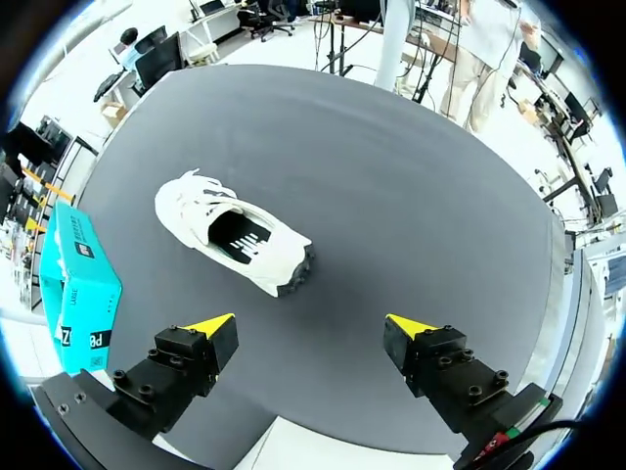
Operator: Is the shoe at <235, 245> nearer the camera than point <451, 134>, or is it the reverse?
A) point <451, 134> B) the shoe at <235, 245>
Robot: B)
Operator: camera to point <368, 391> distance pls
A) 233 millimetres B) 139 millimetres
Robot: A)
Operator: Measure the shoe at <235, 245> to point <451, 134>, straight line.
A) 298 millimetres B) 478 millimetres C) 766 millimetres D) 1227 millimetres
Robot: B)
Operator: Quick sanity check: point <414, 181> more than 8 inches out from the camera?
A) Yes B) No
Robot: A)
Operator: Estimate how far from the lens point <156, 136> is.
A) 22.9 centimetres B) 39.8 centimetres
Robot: B)
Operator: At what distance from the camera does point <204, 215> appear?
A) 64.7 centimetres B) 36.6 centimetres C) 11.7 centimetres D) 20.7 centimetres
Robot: D)
